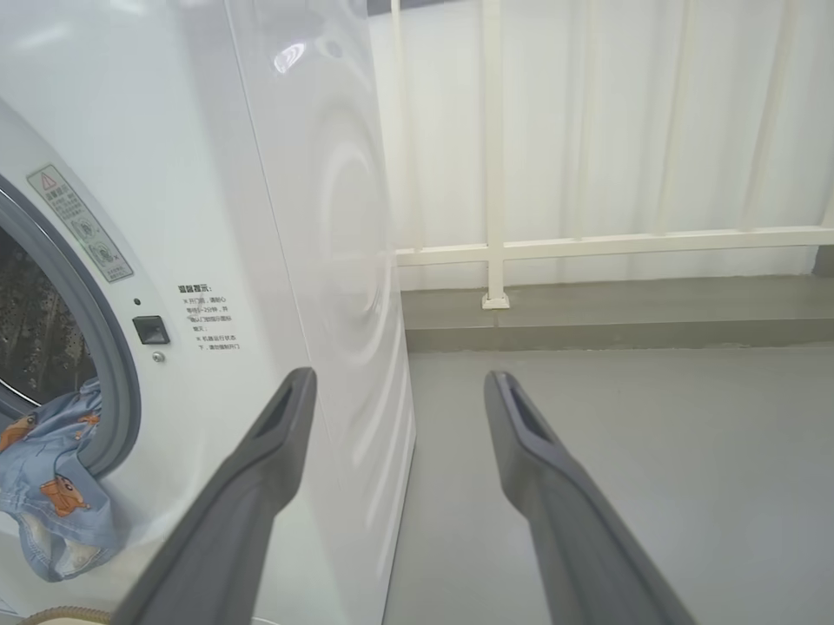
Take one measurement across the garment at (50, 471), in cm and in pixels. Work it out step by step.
Physical size ≈ 18.2 cm
Edges: (42, 406), (65, 578)
Apparent size = √((65 − 42)² + (578 − 406)²) = 174 px
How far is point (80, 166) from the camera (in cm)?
23.6
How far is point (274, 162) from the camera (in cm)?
27.7
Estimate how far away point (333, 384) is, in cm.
37.7
